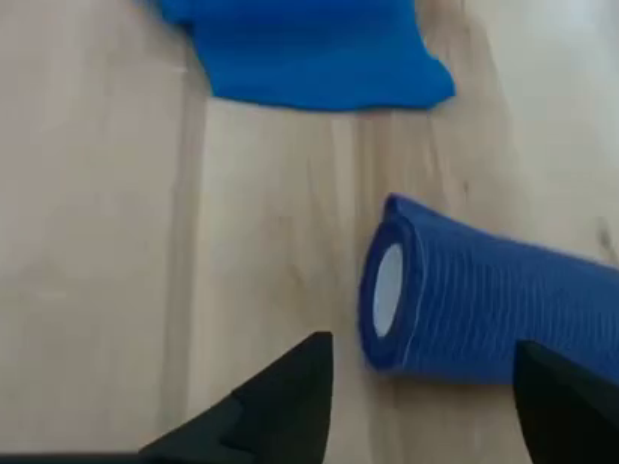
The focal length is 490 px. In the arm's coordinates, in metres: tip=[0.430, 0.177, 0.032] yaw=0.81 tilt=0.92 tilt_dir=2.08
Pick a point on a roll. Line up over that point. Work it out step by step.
Roll: pixel (466, 292)
Going straight down, the gripper lands at: (392, 379)
Error right in the picture ≈ 0.013 m
Error up in the picture ≈ 0.019 m
Picture right, in the arm's axes = (cos(yaw), sin(yaw)) = (cos(0.81), sin(0.81)) = (0.689, 0.724)
Picture up, in the arm's axes = (-sin(yaw), cos(yaw)) = (-0.724, 0.689)
Move = error right × picture right + error up × picture up = 0.013 × (0.689, 0.724) + 0.019 × (-0.724, 0.689) = (-0.005, 0.023) m
Goal = tip + move = (0.430, 0.177) + (-0.005, 0.023) = (0.425, 0.200) m
Distance to move = √((-0.005)² + 0.023²) = 0.024 m
Lined up before moving (within 0.02 m)? 0.024 ≥ 0.02, so no
